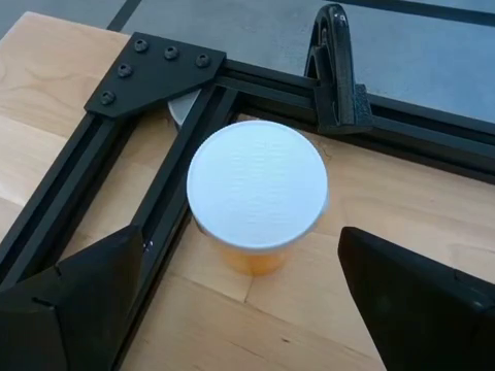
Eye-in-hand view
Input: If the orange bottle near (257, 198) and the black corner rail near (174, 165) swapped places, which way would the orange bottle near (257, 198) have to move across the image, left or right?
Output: left
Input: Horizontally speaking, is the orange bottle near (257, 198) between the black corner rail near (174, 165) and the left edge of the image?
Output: no
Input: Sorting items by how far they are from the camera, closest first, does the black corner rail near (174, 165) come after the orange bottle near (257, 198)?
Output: yes
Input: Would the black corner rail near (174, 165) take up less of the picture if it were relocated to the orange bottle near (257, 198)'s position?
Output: no
